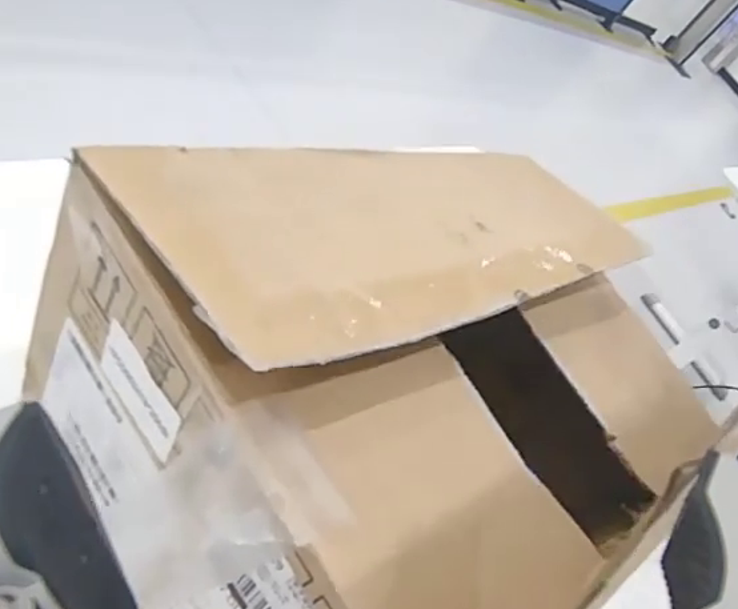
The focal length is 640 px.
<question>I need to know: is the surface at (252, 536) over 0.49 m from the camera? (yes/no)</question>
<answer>no</answer>
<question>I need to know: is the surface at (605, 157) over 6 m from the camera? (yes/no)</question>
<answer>no</answer>
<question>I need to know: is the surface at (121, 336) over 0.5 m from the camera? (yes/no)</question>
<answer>no</answer>
